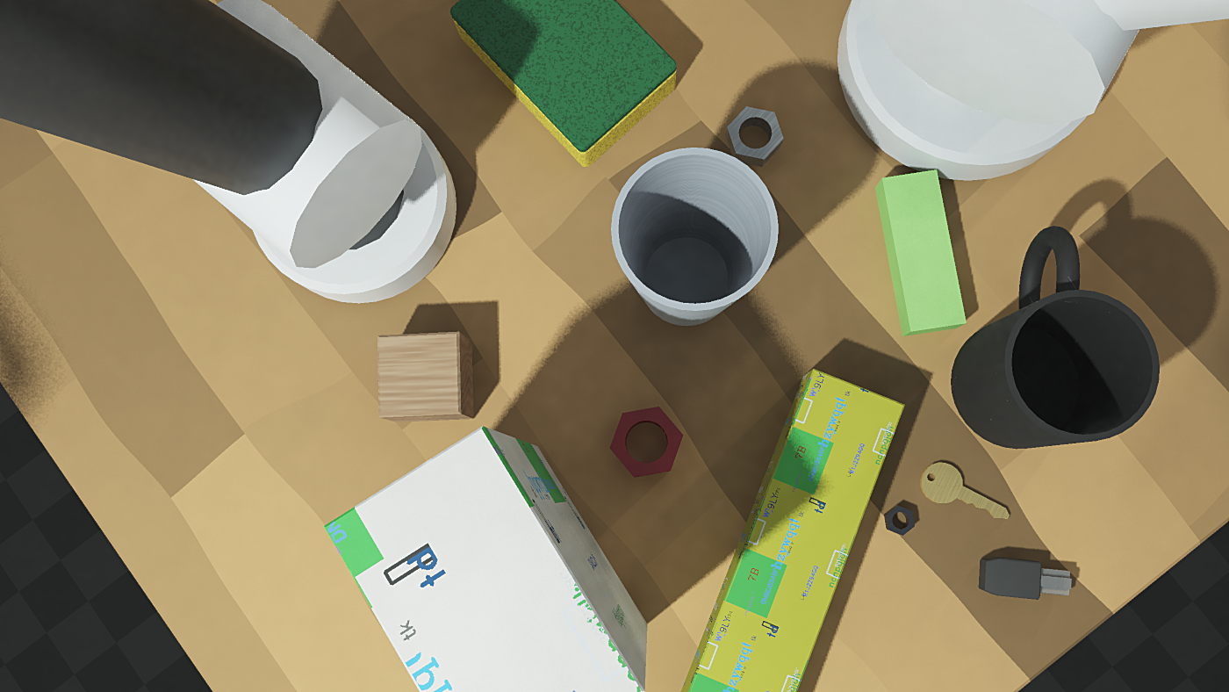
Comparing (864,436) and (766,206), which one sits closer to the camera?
(766,206)

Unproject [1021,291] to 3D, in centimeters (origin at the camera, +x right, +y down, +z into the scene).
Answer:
(20.0, -2.7, 54.0)

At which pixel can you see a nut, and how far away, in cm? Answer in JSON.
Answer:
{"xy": [908, 523], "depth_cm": 54.3}

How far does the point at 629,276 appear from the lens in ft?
1.494

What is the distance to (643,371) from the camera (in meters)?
0.563

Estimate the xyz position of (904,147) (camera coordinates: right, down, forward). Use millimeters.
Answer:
(145, -99, 550)

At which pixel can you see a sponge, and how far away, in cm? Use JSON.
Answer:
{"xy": [571, 65], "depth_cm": 55.2}

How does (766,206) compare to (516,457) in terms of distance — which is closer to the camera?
(516,457)

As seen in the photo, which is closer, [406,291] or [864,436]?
[864,436]

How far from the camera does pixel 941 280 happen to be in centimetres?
54.6

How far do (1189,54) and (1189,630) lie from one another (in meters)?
0.893

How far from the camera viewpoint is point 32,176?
1.930ft

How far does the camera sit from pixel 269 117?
37.8 cm

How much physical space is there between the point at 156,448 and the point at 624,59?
312mm

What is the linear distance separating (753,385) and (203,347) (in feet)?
0.941

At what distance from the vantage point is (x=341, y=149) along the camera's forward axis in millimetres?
415

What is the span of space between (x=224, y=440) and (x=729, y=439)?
0.853ft

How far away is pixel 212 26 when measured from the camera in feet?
1.117

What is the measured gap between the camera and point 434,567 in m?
0.372
